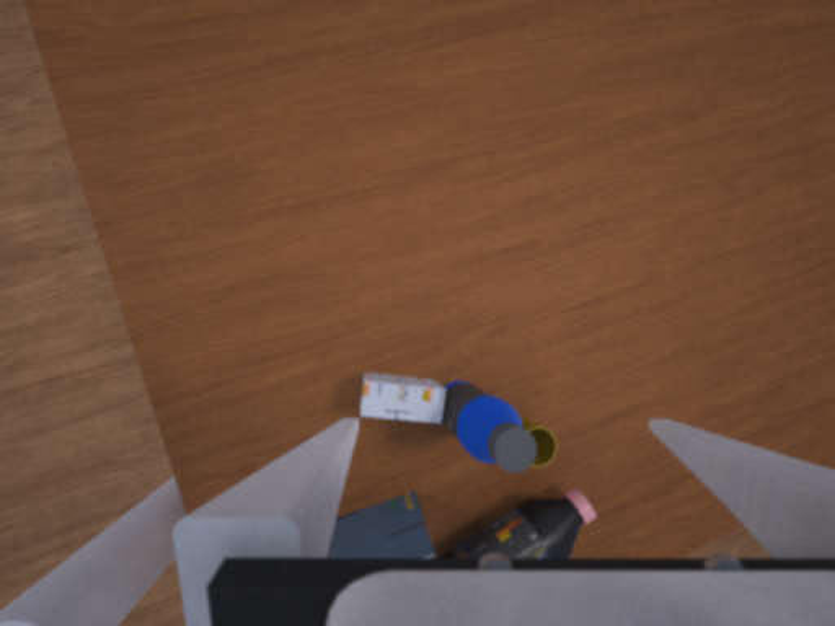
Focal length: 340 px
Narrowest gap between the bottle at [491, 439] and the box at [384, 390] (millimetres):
6
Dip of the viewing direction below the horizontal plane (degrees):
81
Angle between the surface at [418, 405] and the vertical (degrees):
90
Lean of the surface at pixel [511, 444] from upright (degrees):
90
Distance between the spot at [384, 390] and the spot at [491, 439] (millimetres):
103
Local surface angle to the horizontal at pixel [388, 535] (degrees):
90
